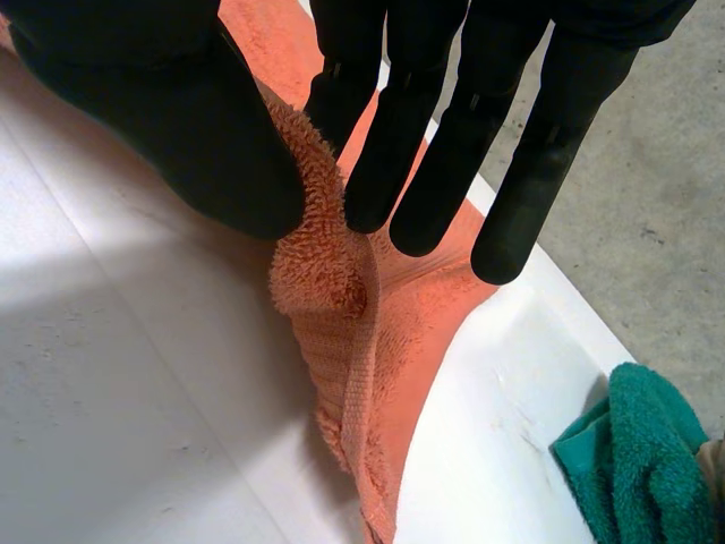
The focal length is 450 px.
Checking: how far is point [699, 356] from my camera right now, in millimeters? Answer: 531 mm
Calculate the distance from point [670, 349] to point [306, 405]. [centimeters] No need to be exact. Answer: 55 cm
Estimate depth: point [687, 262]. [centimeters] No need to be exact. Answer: 52 cm
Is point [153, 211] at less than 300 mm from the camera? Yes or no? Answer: yes
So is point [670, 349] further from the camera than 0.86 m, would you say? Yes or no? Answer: no
